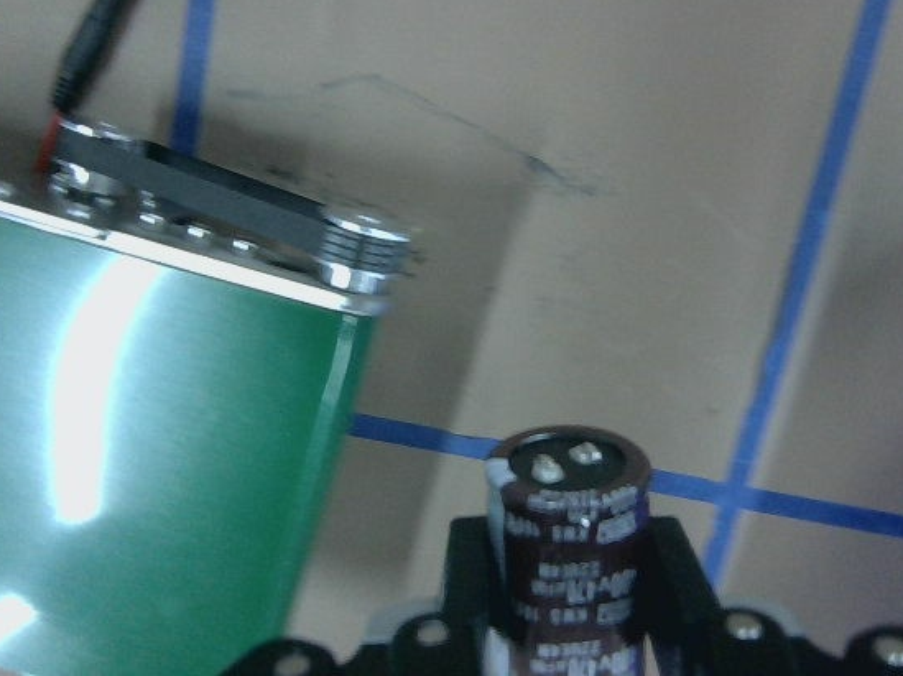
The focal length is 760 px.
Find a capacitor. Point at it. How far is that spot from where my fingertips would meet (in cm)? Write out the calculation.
Where the fingertips would meet: at (564, 562), depth ≈ 16.0 cm
Capacitor: at (566, 486), depth ≈ 13.6 cm
Forward = object depth − fingertip depth = 13.6 − 16.0 = -2.4 cm
Right of the fingertips ≈ -0.1 cm
Down from the fingertips ≈ -2.3 cm
Distance = √(forward² + right² + down²) = √((-2.4)² + (-0.1)² + (-2.3)²) = 3.3 cm
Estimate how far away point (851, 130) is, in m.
0.28
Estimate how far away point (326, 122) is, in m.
0.28
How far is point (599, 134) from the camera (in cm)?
28.1
